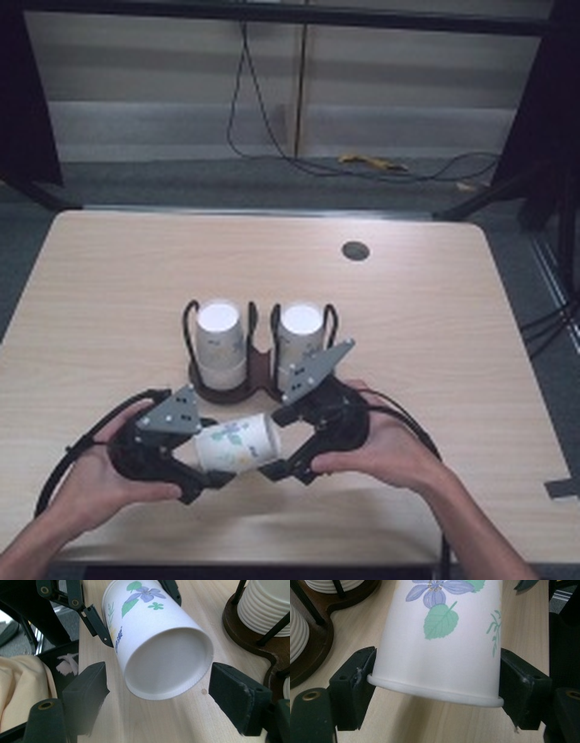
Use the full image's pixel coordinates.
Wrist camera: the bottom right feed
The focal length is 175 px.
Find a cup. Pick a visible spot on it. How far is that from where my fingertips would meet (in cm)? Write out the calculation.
Where the fingertips would meet: at (429, 658), depth: about 11.4 cm
Cup: at (445, 643), depth: about 6.1 cm
Ahead = object depth - fingertip depth = 6.1 - 11.4 = -5.3 cm
Right of the fingertips: about 0.1 cm
Down from the fingertips: about -0.9 cm
Total distance = sqrt(ahead^2 + right^2 + down^2) = sqrt((-5.3)^2 + 0.1^2 + (-0.9)^2) = 5.4 cm
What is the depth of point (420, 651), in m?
0.06
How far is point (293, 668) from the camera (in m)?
0.15
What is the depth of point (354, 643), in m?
0.17
